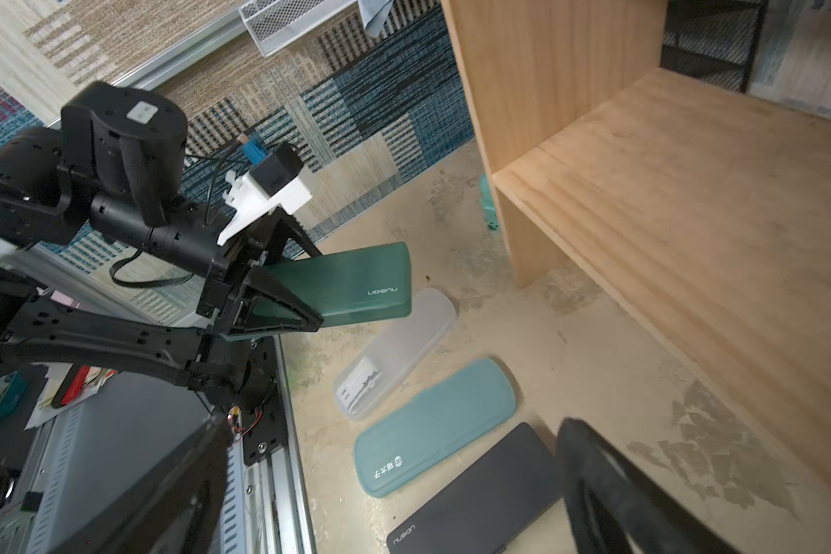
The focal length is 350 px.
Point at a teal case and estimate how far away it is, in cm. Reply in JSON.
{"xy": [468, 404], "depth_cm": 44.0}
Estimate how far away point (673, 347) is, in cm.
21.8
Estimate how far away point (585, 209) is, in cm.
29.9
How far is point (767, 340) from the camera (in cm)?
20.0
